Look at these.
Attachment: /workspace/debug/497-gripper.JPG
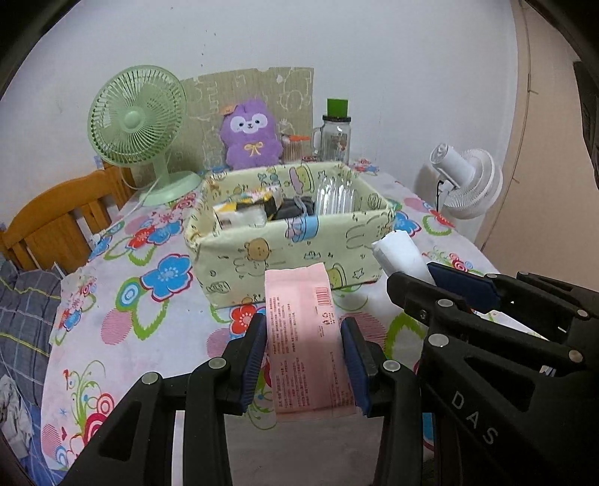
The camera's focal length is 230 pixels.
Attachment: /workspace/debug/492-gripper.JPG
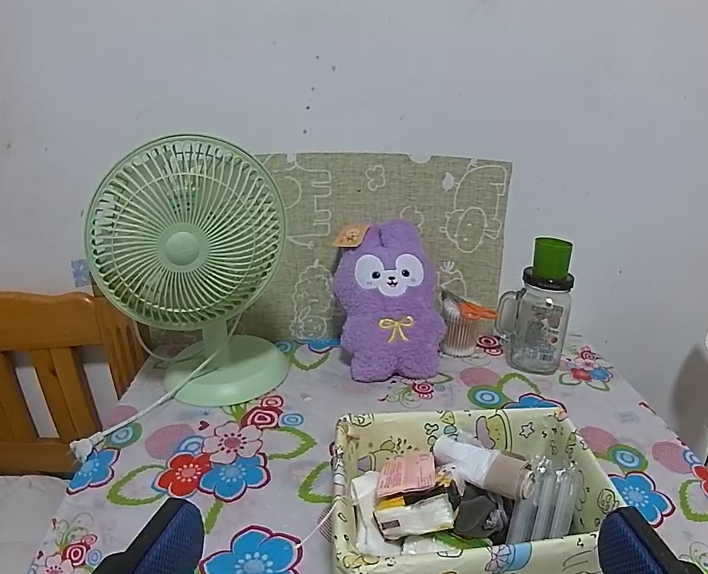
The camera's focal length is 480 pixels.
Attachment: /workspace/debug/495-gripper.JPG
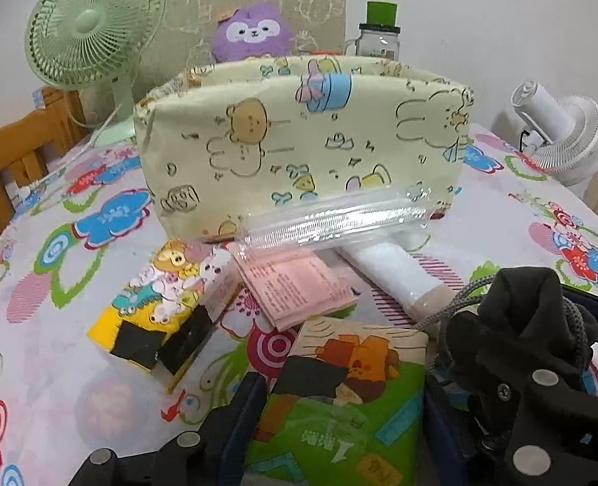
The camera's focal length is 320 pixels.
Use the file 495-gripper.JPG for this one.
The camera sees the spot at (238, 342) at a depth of 14.5 cm.
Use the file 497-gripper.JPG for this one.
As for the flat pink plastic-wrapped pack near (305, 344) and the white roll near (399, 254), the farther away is the white roll.
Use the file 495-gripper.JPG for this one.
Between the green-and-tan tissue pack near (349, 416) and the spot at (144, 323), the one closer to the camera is the green-and-tan tissue pack near (349, 416).
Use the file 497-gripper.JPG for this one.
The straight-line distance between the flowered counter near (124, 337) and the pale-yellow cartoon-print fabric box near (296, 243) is 23.1 cm.
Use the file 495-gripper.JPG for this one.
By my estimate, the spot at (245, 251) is 15.9 cm from the camera.
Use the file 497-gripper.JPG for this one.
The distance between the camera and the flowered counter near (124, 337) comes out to 20.1 cm.
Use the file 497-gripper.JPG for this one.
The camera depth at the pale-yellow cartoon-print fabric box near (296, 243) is 19.5 cm.
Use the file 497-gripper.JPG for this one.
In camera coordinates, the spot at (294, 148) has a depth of 55.0 cm.
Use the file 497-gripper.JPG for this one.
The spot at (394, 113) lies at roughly 60.4 cm from the camera.
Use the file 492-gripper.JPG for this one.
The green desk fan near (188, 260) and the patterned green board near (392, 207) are 33.1 cm apart.
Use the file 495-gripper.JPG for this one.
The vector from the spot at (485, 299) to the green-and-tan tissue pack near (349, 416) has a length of 5.7 cm.
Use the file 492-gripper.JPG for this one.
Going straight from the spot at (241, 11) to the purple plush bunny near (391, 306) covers 47.4 cm.
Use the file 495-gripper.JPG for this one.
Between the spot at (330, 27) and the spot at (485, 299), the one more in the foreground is the spot at (485, 299).
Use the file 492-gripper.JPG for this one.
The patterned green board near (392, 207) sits 69.1 cm from the camera.
